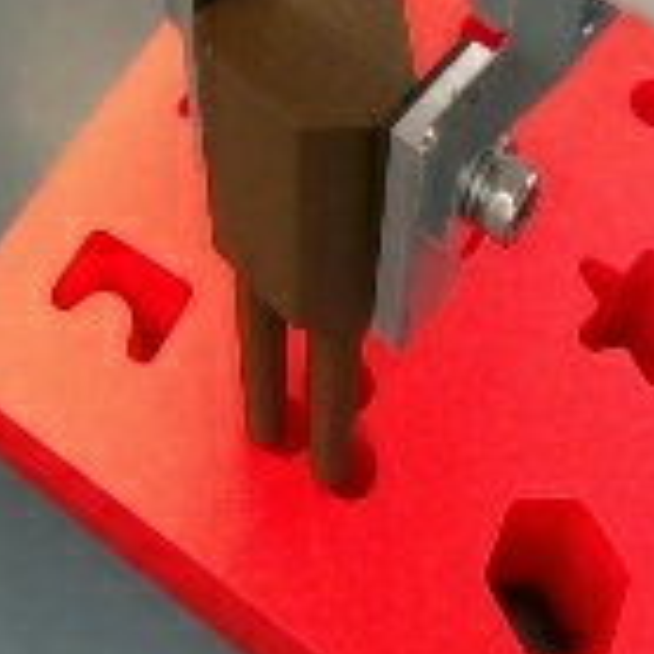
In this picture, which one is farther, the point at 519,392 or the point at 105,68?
the point at 105,68

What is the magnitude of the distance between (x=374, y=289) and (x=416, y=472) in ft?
0.24

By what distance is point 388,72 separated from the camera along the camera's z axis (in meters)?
0.12

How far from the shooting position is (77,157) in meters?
0.25

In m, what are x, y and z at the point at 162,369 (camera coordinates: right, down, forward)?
(-0.049, 0.009, 0.216)

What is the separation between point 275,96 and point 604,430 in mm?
132

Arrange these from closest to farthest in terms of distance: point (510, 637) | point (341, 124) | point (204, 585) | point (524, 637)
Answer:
1. point (341, 124)
2. point (510, 637)
3. point (204, 585)
4. point (524, 637)

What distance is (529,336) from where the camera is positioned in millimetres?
220

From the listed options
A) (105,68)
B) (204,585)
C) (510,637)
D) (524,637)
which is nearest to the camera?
(510,637)

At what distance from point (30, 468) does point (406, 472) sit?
0.13 m

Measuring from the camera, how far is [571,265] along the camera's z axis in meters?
0.23

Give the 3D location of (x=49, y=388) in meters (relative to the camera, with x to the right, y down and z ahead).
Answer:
(-0.082, 0.014, 0.213)

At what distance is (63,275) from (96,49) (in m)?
0.15

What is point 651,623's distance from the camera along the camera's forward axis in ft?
0.60

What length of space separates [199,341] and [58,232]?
0.06 m

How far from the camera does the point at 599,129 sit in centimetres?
25.6

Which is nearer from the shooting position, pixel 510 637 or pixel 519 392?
pixel 510 637

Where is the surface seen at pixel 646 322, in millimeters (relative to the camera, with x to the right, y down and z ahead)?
(101, -1, 239)

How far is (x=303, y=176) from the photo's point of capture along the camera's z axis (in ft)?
0.40

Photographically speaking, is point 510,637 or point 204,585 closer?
point 510,637

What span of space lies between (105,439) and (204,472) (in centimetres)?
3.0

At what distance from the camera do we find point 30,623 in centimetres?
23.2

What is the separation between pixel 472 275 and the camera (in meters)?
0.23
